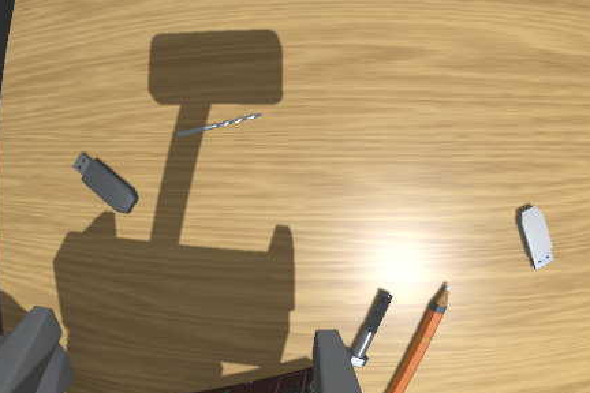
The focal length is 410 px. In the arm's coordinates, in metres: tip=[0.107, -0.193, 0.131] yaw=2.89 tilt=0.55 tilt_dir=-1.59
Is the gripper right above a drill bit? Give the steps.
Drill bit: at (216, 124)
Spot straight below the gripper: (246, 271)
Offset right in the picture ≈ -0.021 m
Offset up in the picture ≈ 0.089 m
Picture right, in the arm's axes = (cos(yaw), sin(yaw)) = (cos(2.89), sin(2.89)) = (-0.969, 0.249)
Picture up, in the arm's axes = (-sin(yaw), cos(yaw)) = (-0.249, -0.969)
Move = offset right * picture right + offset up * picture up = -0.021 * (-0.969, 0.249) + 0.089 * (-0.249, -0.969) = (-0.002, -0.091) m
New position = tip + move = (0.107, -0.193) + (-0.002, -0.091) = (0.105, -0.284) m
Length of the move = sqrt((-0.002)^2 + (-0.091)^2) = 0.091 m
Lined up (within 0.02 m)? 0.091 >= 0.02, so no
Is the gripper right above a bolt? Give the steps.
Bolt: at (369, 330)
Spot straight below the gripper: (246, 271)
Offset right in the picture ≈ 0.074 m
Offset up in the picture ≈ -0.032 m
Picture right, in the arm's axes = (cos(yaw), sin(yaw)) = (cos(2.89), sin(2.89)) = (-0.969, 0.249)
Picture up, in the arm's axes = (-sin(yaw), cos(yaw)) = (-0.249, -0.969)
Move = offset right * picture right + offset up * picture up = 0.074 * (-0.969, 0.249) + (-0.032) * (-0.249, -0.969) = (-0.064, 0.049) m
New position = tip + move = (0.107, -0.193) + (-0.064, 0.049) = (0.043, -0.144) m
Length of the move = sqrt((-0.064)^2 + 0.049^2) = 0.081 m
Lined up (within 0.02 m)? 0.081 >= 0.02, so no
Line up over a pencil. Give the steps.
Pencil: at (411, 362)
Spot straight below the gripper: (246, 271)
Offset right in the picture ≈ 0.101 m
Offset up in the picture ≈ -0.052 m
Picture right, in the arm's axes = (cos(yaw), sin(yaw)) = (cos(2.89), sin(2.89)) = (-0.969, 0.249)
Picture up, in the arm's axes = (-sin(yaw), cos(yaw)) = (-0.249, -0.969)
Move = offset right * picture right + offset up * picture up = 0.101 * (-0.969, 0.249) + (-0.052) * (-0.249, -0.969) = (-0.085, 0.076) m
New position = tip + move = (0.107, -0.193) + (-0.085, 0.076) = (0.022, -0.117) m
Length of the move = sqrt((-0.085)^2 + 0.076^2) = 0.114 m
Already lined up (within 0.02 m)? 0.114 >= 0.02, so no
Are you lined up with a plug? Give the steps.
Plug: at (107, 183)
Spot straight below the gripper: (246, 271)
Offset right in the picture ≈ -0.091 m
Offset up in the picture ≈ 0.051 m
Picture right, in the arm's axes = (cos(yaw), sin(yaw)) = (cos(2.89), sin(2.89)) = (-0.969, 0.249)
Picture up, in the arm's axes = (-sin(yaw), cos(yaw)) = (-0.249, -0.969)
Move = offset right * picture right + offset up * picture up = -0.091 * (-0.969, 0.249) + 0.051 * (-0.249, -0.969) = (0.075, -0.072) m
New position = tip + move = (0.107, -0.193) + (0.075, -0.072) = (0.182, -0.265) m
Length of the move = sqrt(0.075^2 + (-0.072)^2) = 0.104 m
Lined up (within 0.02 m)? 0.104 >= 0.02, so no
